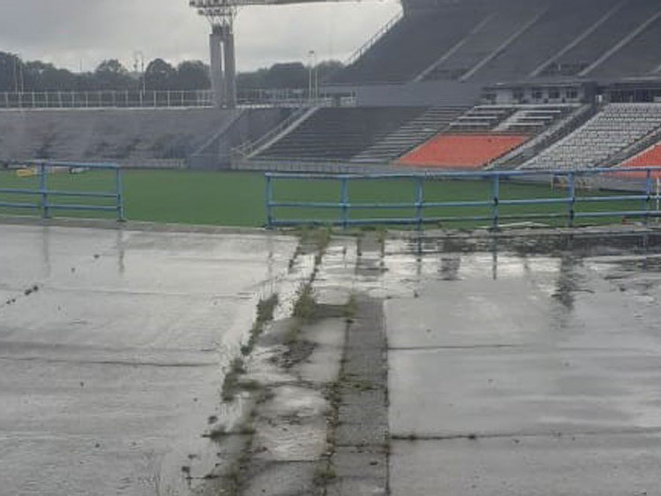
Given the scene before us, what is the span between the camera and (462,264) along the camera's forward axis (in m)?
11.7

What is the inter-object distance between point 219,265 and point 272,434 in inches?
238

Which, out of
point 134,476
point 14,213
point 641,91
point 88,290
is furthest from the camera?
point 641,91

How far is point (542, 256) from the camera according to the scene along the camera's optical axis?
1213 centimetres

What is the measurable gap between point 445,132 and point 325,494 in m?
47.3

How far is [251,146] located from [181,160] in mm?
4415

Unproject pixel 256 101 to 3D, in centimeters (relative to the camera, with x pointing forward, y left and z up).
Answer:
(7002, 534, 1062)

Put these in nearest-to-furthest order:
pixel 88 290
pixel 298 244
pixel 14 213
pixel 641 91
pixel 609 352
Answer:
pixel 609 352, pixel 88 290, pixel 298 244, pixel 14 213, pixel 641 91

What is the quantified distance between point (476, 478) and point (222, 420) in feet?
5.74

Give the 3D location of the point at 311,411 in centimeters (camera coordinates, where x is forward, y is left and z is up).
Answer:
(628, 12, -106)

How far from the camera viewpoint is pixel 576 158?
42.0 m

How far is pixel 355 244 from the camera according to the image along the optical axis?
13398mm

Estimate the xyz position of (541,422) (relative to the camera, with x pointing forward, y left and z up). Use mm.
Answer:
(6008, -1310, -1087)

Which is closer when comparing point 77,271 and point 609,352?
point 609,352

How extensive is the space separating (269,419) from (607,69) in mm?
44994

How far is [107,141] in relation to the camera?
63.9 m

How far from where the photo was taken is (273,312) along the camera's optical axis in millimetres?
9134

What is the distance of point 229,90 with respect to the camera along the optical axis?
64.1m

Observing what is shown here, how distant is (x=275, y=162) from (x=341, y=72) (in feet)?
45.5

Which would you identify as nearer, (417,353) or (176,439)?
(176,439)

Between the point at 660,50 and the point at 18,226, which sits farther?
the point at 660,50

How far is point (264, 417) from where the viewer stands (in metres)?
6.17

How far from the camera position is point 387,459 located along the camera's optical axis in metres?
5.46
